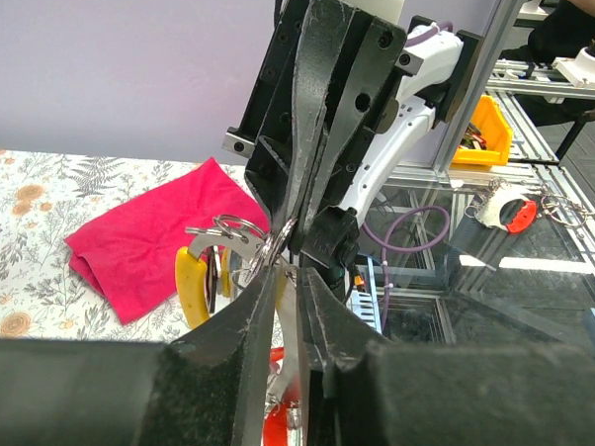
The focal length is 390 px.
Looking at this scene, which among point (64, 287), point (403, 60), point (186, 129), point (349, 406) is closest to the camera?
point (349, 406)

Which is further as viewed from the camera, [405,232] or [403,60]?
[405,232]

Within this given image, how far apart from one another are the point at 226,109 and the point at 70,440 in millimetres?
762

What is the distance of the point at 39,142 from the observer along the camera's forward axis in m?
0.800

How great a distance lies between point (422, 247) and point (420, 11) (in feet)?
1.257

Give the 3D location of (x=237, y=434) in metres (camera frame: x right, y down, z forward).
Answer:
(-0.010, 0.036, 0.065)

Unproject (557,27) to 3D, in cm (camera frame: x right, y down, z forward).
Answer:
(91.6, -68.8, 135.5)

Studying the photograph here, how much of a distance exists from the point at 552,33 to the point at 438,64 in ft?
4.181

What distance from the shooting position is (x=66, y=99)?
0.730 m

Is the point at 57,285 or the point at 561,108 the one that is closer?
the point at 57,285

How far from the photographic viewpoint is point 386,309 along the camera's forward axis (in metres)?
0.570

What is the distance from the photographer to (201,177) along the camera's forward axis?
0.716 metres

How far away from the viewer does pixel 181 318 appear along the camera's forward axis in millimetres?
532

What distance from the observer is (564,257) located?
26.40 inches

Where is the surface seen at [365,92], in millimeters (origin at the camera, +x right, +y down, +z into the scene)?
(32, -62, 182)

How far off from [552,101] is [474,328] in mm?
941

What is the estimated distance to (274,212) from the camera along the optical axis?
17.6 centimetres

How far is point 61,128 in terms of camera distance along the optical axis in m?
0.776

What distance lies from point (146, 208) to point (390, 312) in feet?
1.413

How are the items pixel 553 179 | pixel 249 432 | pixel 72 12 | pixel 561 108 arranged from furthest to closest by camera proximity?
pixel 561 108
pixel 553 179
pixel 72 12
pixel 249 432

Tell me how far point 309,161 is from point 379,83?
2.16 inches

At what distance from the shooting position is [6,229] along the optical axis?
0.619 meters

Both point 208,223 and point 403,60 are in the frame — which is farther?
point 208,223
